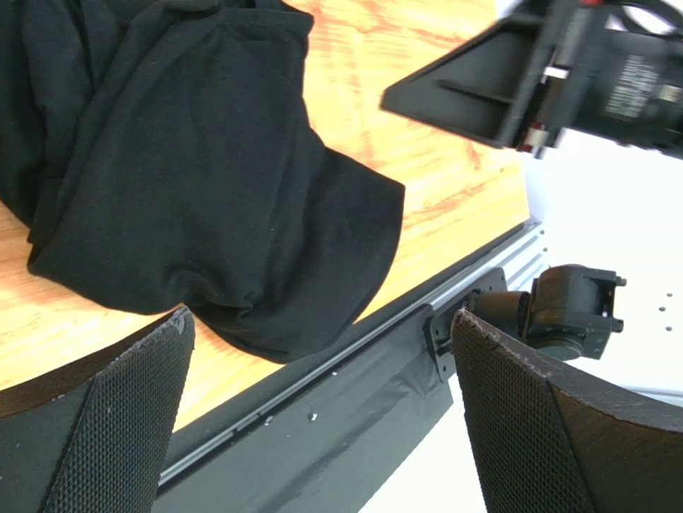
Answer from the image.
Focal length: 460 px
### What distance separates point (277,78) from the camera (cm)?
30.6

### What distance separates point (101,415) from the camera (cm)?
8.6

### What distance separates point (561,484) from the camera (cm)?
8.2

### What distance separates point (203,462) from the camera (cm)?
27.7

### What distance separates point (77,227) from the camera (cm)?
18.7

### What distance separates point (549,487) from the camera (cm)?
8.6

